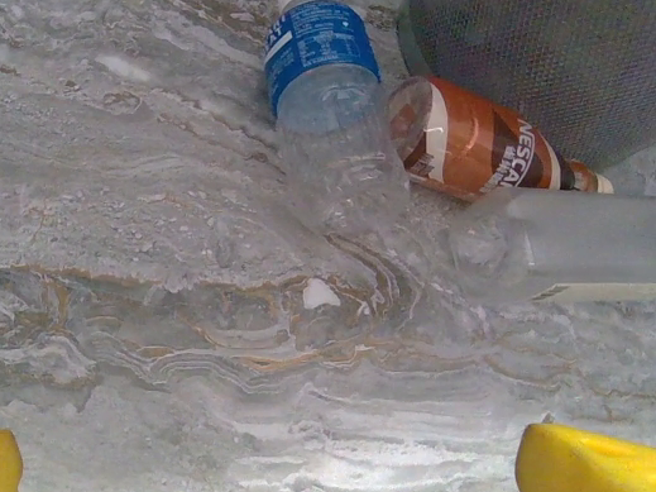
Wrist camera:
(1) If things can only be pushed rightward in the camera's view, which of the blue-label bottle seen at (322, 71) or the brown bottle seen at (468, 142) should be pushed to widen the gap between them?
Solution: the brown bottle
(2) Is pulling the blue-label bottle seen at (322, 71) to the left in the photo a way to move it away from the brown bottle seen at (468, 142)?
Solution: yes
